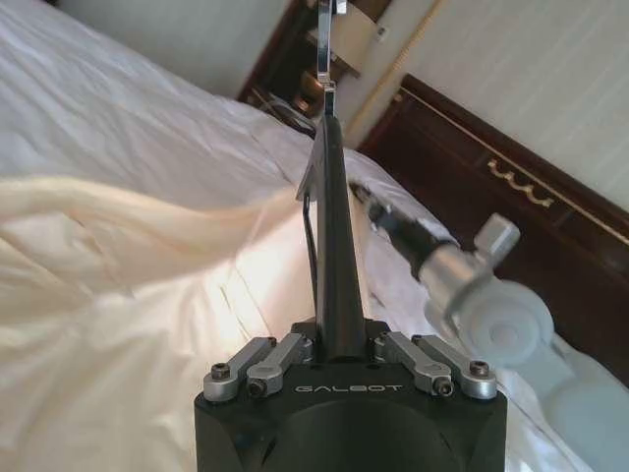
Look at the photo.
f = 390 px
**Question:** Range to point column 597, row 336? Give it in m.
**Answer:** 1.51m.

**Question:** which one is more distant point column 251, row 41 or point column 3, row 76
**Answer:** Point column 251, row 41.

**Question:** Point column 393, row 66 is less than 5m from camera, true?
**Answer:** Yep.

